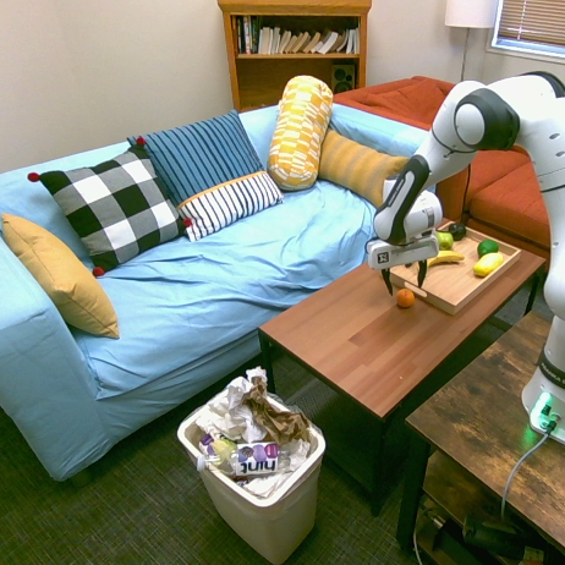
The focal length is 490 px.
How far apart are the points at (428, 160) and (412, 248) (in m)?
0.37
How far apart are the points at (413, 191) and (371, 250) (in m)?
0.30
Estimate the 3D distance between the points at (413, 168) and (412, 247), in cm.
34.8
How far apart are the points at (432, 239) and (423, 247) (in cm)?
3.5
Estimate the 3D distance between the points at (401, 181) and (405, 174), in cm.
2.0
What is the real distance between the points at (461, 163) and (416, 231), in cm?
22.0
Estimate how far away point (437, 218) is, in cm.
118.2
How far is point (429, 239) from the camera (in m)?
1.32
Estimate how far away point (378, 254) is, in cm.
131.4
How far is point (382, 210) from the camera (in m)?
1.14
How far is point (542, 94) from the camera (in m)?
0.82
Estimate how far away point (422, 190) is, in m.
1.04
